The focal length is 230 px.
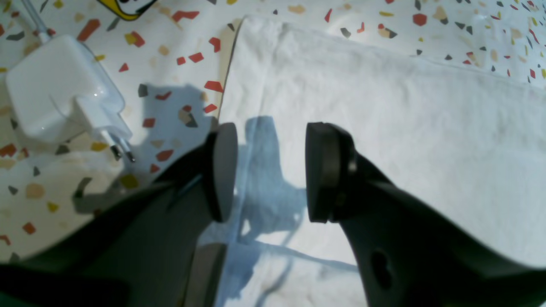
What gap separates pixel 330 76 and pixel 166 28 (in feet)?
0.462

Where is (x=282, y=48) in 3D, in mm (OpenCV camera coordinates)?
(4, -92, 198)

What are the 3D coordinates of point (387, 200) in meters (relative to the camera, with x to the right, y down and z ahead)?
(0.032, 0.013, 0.067)

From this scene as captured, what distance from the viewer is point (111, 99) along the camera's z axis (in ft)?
0.511

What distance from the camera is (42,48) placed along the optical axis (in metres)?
0.145

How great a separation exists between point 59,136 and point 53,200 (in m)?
0.047

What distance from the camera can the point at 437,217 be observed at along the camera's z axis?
5.8cm

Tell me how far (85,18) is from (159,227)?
0.210m

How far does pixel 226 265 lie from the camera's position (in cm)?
16.8

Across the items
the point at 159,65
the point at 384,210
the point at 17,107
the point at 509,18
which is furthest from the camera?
the point at 509,18

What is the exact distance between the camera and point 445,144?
0.203m

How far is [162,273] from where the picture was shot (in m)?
0.068

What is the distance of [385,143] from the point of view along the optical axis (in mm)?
197

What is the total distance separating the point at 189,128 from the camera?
17.9 cm

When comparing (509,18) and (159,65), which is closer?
(159,65)

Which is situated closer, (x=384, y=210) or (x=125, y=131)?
(x=384, y=210)

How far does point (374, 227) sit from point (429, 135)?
0.170 metres

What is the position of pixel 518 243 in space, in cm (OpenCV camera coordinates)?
(20.9, 7.6, 19.6)

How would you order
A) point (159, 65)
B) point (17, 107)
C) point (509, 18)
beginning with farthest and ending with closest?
point (509, 18) > point (159, 65) > point (17, 107)

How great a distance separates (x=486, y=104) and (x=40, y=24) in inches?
15.03

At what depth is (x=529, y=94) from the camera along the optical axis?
0.726ft

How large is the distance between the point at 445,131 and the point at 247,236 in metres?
0.193
